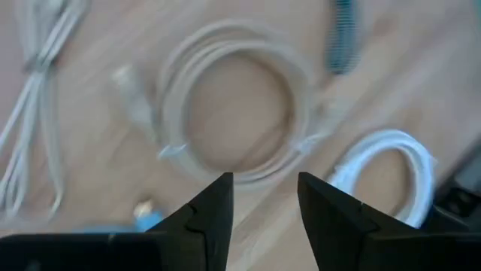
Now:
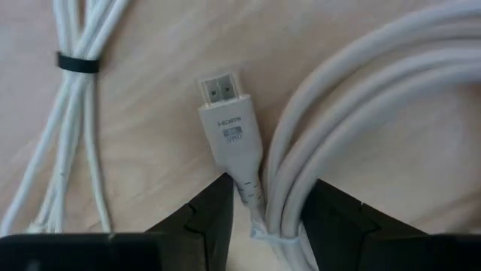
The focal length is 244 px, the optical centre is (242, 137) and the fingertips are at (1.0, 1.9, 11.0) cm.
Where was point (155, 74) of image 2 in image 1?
[93, 68]
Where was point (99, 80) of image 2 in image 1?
[56, 75]
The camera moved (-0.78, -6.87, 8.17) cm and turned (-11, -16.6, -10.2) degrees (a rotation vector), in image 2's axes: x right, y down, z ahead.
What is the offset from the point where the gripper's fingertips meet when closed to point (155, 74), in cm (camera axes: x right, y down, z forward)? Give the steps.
Same point in image 1: (93, 68)
Lens distortion: small
Without the rotation = (93, 68) rotated by (11, 16.6, 10.2) degrees = (187, 6)
Parallax in y = 6 - 74 = -68 px
Pixels from centre = 6 - 137 = -131 px
Depth = (focal length · move down - pixels from centre · move ahead) / parallax = (244 · (-6.87) - (-131) · 8.17) / (-68) = (-1676.28 - (-1070.27)) / (-68) = -606.01 / (-68) = 8.9 cm
Right of the camera = (x - centre x) · depth / focal length = (155 - 242) · 8.9 / 244 = -3.2 cm
Down from the camera = (y - centre y) · depth / focal length = (74 - 137) · 8.9 / 244 = -2.3 cm
Offset = (right, down, depth) - fingertips = (-3.2, -2.3, 8.9) - (1.0, 1.9, 11.0) = (-4.2, -4.2, -2.1) cm
Between the fingers? no
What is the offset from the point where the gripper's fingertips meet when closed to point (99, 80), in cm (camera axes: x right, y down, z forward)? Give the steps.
Same point in image 1: (56, 75)
Lens distortion: small
Without the rotation = (56, 75) rotated by (11, 16.6, 10.2) degrees = (156, 11)
Parallax in y = 11 - 80 = -69 px
Pixels from centre = 11 - 137 = -126 px
Depth = (focal length · move down - pixels from centre · move ahead) / parallax = (244 · (-6.87) - (-126) · 8.17) / (-69) = (-1676.28 - (-1029.42)) / (-69) = -646.86 / (-69) = 9.4 cm
Right of the camera = (x - centre x) · depth / focal length = (99 - 242) · 9.4 / 244 = -5.5 cm
Down from the camera = (y - centre y) · depth / focal length = (80 - 137) · 9.4 / 244 = -2.2 cm
Offset = (right, down, depth) - fingertips = (-5.5, -2.2, 9.4) - (1.0, 1.9, 11.0) = (-6.5, -4.1, -1.6) cm
Between the fingers? no
